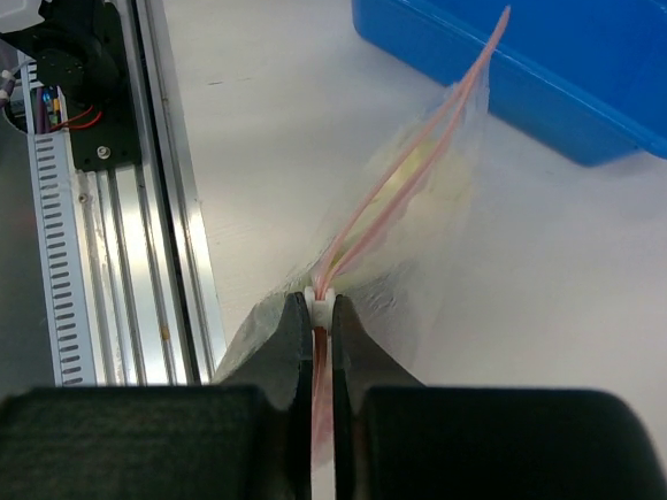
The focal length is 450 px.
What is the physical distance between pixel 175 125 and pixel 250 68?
0.356 feet

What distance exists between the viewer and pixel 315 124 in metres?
0.507

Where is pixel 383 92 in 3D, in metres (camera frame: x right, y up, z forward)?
(0.058, 0.182, 0.518)

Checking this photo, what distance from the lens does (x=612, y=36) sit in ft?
1.791

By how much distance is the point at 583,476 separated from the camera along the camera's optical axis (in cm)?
3.1

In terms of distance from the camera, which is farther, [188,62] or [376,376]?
[188,62]

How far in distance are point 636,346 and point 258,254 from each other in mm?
417

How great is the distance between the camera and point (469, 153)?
1.647 feet

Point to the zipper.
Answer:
(400,195)

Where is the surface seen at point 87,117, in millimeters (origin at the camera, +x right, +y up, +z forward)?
(-268, 145, 484)

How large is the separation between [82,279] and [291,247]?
22.0 centimetres

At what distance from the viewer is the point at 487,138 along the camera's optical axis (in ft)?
1.692

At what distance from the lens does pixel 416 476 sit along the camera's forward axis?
3.0 centimetres

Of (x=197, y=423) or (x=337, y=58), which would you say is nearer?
(x=197, y=423)

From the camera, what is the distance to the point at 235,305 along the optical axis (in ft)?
1.532

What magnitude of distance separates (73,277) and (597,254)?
565mm

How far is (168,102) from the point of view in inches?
19.85

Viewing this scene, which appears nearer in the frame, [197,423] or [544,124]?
[197,423]
